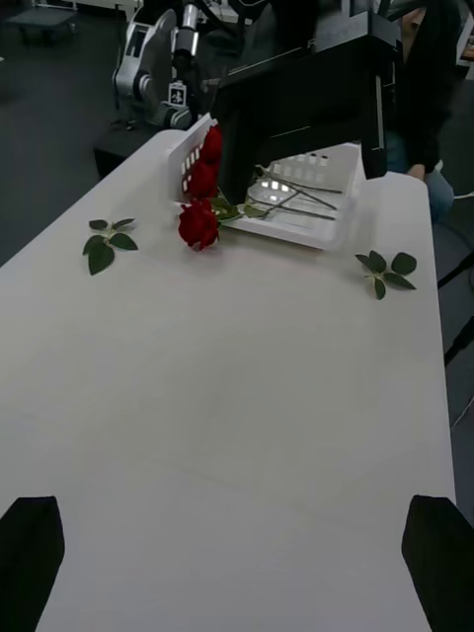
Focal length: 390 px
- Can you tell how far the spot at pixel x=260, y=526 is from the camera?
A) 241.1 cm B) 132.8 cm C) 73.2 cm D) 40.3 cm
- D
- Can you tell how far the spot at pixel x=208, y=260 is from the camera?
A) 70.1 cm B) 16.8 cm C) 34.3 cm
- A
- Can you tell how far the spot at pixel x=312, y=511 is from the camera?
A) 66.0 cm B) 41.7 cm
- B
- Can you tell how far the spot at pixel x=88, y=460 is from the camera?
A) 22.4 cm B) 11.5 cm C) 43.8 cm D) 85.7 cm
- C
- Can you tell how far the spot at pixel x=434, y=537 is from the camera?
A) 4.4 cm B) 9.0 cm
- B
